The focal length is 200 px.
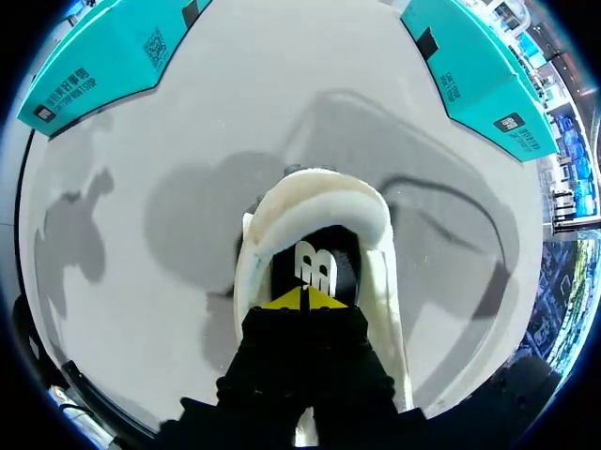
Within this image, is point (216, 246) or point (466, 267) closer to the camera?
point (216, 246)

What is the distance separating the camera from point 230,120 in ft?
0.55

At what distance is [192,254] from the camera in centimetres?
15.4

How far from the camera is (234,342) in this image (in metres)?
0.15

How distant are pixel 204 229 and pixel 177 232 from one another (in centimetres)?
2.7

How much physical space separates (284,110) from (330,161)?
69 millimetres

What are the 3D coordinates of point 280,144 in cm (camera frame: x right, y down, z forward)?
(-2.2, -6.5, 17.2)

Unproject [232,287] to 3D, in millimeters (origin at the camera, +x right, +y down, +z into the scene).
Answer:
(-63, 62, 158)

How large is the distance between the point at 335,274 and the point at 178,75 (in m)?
0.27

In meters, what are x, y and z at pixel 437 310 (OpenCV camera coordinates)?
(0.164, 0.118, 0.186)

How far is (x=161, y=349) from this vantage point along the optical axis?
0.14 metres

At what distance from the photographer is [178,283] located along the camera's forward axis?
14.9 centimetres

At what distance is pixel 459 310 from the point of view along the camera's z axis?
193 mm

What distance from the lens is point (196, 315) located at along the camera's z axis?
150 mm

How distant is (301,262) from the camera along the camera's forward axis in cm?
13.0

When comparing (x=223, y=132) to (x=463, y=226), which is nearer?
(x=223, y=132)

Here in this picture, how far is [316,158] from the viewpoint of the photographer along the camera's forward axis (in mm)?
176

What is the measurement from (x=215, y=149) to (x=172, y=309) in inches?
6.29

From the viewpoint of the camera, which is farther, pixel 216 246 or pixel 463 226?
pixel 463 226

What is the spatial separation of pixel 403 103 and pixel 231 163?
21.2cm

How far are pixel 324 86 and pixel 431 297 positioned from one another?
26.9cm
